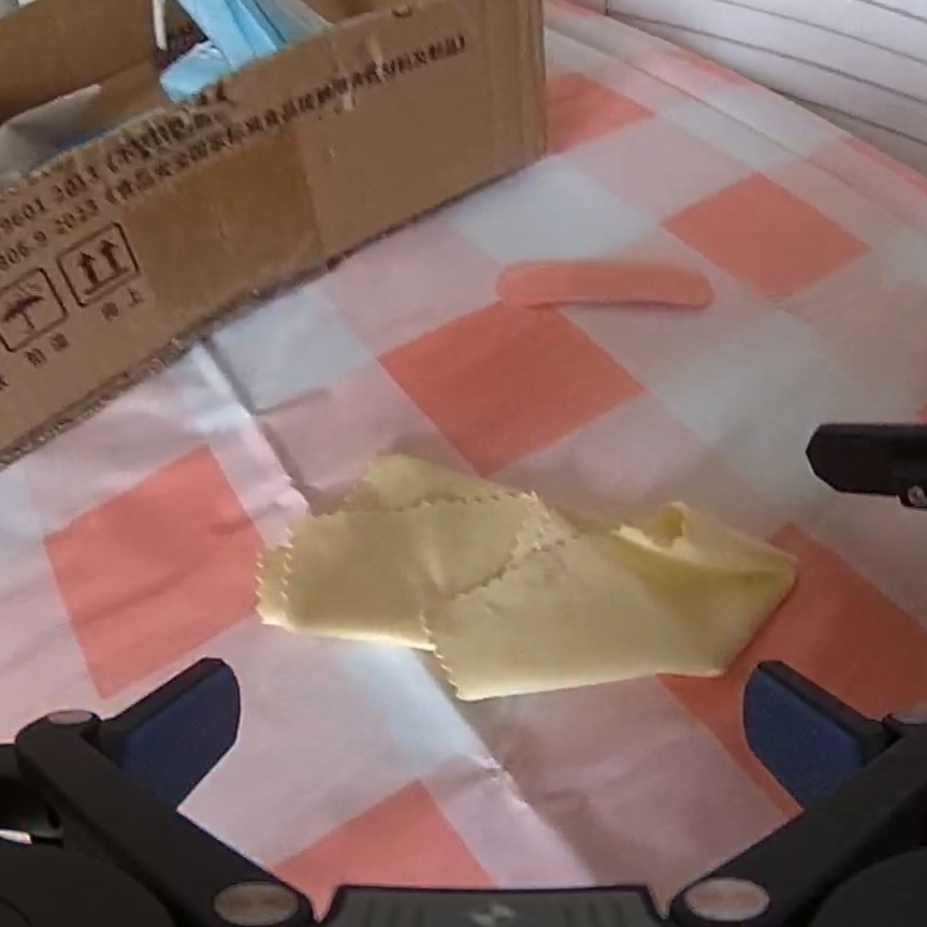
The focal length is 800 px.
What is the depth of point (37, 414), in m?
0.212
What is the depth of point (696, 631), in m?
0.169
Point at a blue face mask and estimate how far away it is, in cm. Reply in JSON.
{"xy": [241, 6], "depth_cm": 24.6}
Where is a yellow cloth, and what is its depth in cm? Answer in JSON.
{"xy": [527, 593], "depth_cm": 17.7}
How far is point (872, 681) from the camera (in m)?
0.164
